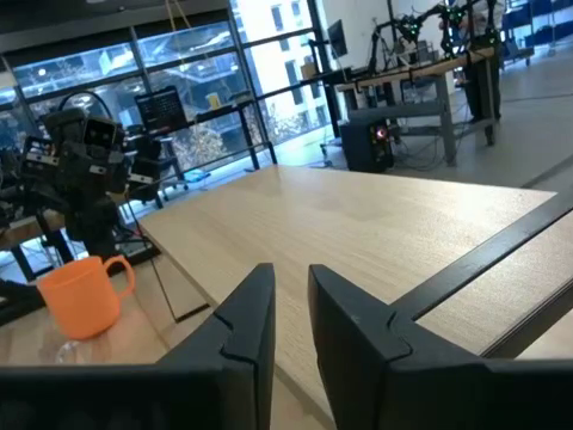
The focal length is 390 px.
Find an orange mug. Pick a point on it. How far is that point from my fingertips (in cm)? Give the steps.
Where the fingertips would meet: pixel (301, 280), depth ≈ 10.9 cm
Orange mug: pixel (80, 296), depth ≈ 51.1 cm
Forward = object depth - fingertip depth = 51.1 - 10.9 = 40.2 cm
Right of the fingertips ≈ -25.1 cm
Down from the fingertips ≈ 9.1 cm
Straight-line distance = sqrt(forward^2 + right^2 + down^2) = sqrt(40.2^2 + (-25.1)^2 + 9.1^2) = 48.3 cm
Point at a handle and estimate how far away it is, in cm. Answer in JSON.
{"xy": [117, 258], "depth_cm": 60.3}
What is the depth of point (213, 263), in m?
0.281
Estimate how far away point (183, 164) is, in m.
4.816
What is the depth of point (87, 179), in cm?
53.9
